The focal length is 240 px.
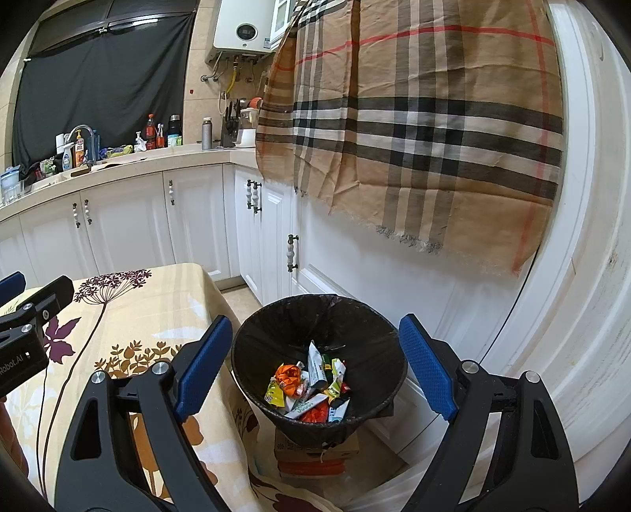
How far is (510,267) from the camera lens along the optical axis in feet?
0.732

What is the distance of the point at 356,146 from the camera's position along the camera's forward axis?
0.369 m

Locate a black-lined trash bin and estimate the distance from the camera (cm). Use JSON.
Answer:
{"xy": [256, 335], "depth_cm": 39.4}

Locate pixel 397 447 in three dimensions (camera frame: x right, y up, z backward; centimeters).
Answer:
(22.6, -54.1, -49.1)

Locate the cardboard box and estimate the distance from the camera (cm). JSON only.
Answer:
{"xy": [316, 457], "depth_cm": 38.8}

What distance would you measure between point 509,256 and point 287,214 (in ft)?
1.951

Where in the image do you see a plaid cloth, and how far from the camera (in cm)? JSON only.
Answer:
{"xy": [414, 138], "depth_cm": 27.1}

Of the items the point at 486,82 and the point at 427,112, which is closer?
the point at 486,82

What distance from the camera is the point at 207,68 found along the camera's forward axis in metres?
1.127

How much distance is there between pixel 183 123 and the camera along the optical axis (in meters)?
1.241

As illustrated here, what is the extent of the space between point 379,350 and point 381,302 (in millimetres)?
106

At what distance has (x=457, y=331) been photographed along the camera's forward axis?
329mm

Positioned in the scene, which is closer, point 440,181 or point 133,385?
point 133,385

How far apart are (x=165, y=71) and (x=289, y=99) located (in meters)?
1.341

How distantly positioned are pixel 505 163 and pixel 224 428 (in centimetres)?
38.3

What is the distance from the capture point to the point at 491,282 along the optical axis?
271mm

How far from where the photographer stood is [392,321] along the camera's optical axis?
446 mm

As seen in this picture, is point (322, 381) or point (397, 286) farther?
point (397, 286)

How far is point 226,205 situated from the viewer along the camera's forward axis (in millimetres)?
1128

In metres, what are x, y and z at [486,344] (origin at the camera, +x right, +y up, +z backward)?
(0.259, -0.138, -0.286)
